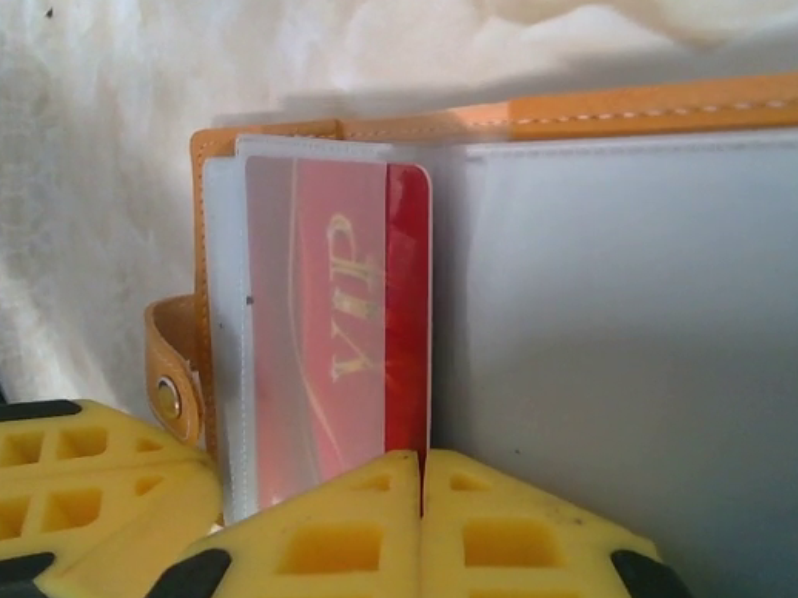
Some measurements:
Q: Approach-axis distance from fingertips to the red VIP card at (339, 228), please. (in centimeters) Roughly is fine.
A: 2 centimetres.
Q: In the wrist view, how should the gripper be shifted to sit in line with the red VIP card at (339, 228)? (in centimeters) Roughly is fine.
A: Left by 1 centimetre, up by 3 centimetres.
